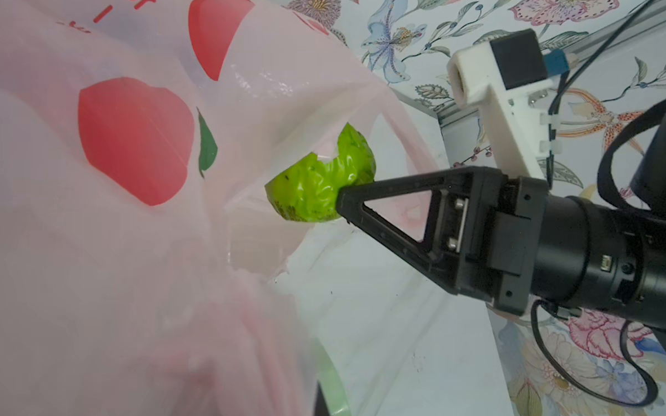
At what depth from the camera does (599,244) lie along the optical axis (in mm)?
216

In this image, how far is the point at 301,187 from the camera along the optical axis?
0.747ft

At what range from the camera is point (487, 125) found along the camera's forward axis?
9.55 inches

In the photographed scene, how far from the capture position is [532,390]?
2.578 ft

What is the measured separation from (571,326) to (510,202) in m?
0.668

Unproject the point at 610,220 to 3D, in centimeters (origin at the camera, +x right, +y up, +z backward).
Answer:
(14.9, -0.4, -22.4)

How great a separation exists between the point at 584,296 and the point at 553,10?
0.620 metres

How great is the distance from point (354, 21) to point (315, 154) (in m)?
0.472

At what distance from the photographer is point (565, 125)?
775 millimetres

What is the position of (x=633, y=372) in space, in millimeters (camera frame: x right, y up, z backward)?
(476, -241, -693)

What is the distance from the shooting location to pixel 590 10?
671mm

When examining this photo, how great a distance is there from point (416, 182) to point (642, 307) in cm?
12.7

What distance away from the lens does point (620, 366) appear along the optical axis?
2.313 feet

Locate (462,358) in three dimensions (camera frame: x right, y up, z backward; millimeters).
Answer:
(202, -221, -657)

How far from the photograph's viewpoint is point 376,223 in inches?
9.15

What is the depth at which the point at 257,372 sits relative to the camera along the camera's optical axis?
84mm

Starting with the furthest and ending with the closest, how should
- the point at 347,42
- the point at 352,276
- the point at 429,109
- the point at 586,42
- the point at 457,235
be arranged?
the point at 429,109 → the point at 586,42 → the point at 347,42 → the point at 352,276 → the point at 457,235

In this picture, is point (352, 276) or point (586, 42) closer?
point (352, 276)

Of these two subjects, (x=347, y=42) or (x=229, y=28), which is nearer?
(x=229, y=28)

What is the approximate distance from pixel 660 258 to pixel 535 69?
0.109 m

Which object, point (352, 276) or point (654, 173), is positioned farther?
point (352, 276)

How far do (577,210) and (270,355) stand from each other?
0.207 m

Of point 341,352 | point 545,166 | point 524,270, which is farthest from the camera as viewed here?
point 341,352
